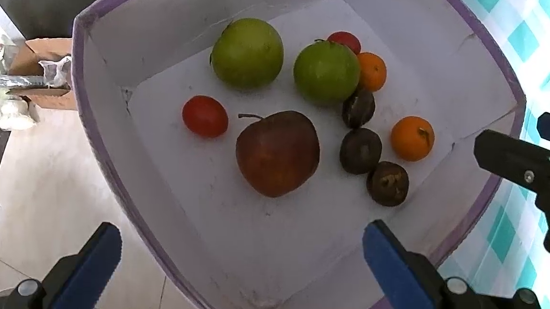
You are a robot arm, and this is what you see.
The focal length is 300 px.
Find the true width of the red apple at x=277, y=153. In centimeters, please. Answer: 6.2 cm
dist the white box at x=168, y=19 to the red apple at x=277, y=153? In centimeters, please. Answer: 13.8 cm
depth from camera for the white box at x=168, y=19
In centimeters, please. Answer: 22.0 cm
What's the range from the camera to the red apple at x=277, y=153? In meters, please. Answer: 0.199 m
